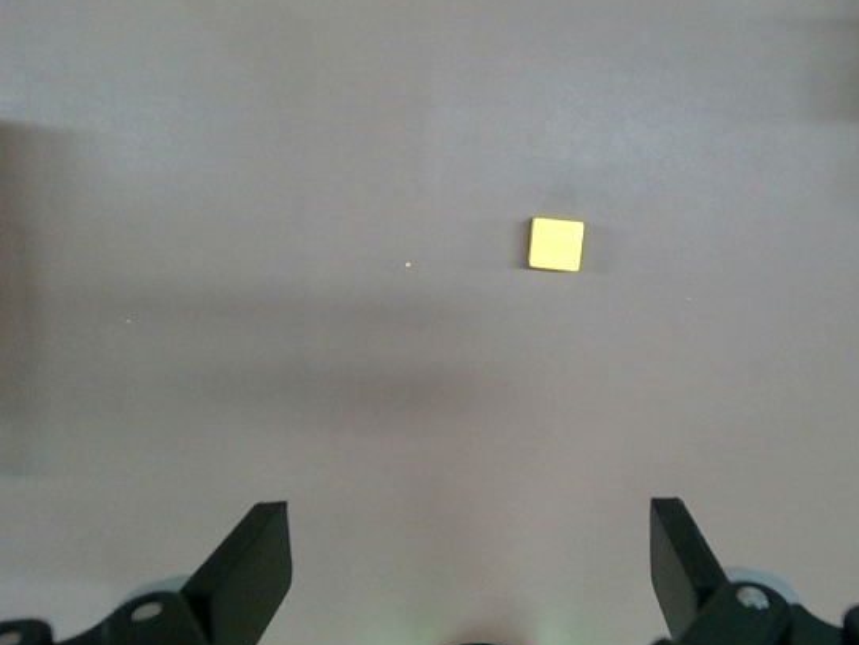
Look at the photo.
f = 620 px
Q1. the yellow block @ (558, 238), width
In inches, please. Leave out the unit.
A1. 2.0

Q2. Find the depth of the yellow block @ (558, 238). In inches, please. Leave out the unit.
A2. 24.2

